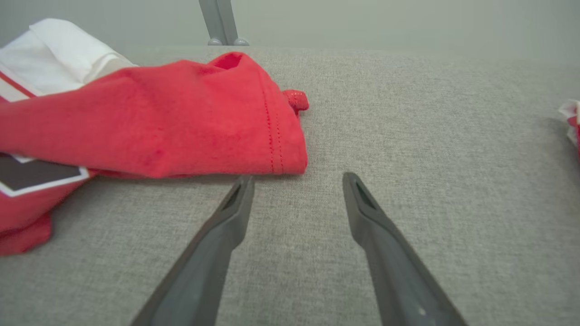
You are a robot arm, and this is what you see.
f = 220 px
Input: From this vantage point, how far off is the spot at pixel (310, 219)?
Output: 115 millimeters
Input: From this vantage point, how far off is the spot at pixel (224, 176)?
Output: 132 millimeters
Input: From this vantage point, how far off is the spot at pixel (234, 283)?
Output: 98 millimeters
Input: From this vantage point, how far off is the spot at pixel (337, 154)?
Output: 141 millimeters
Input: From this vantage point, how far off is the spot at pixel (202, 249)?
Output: 67 millimeters
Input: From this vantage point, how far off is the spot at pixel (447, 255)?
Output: 103 millimeters
